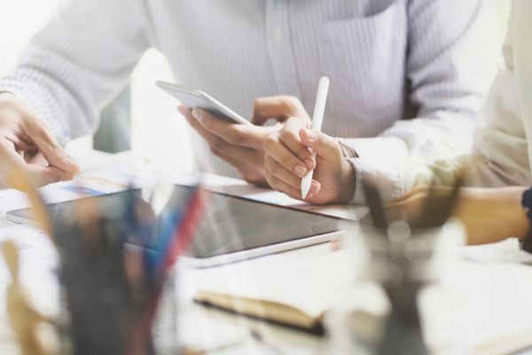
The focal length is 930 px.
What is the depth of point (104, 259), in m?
0.653
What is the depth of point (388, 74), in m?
1.351
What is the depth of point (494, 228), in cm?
94.2
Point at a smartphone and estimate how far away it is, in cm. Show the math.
Pixel: (200, 101)
Edges: (156, 82), (251, 123)
Size in the image = sqrt((251 - 156)**2 + (123 - 82)**2) = 103 px
Actual size ~ 13.1 cm
Depth = focal length * actual size / size in the image = 930 * 13.1 / 103 = 118.3 cm
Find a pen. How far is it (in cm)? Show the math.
Pixel: (316, 127)
Edges: (303, 199), (324, 76)
Size in the image = sqrt((324 - 303)**2 + (199 - 76)**2) = 125 px
Actual size ~ 16.5 cm
Depth = focal length * actual size / size in the image = 930 * 16.5 / 125 = 122.8 cm
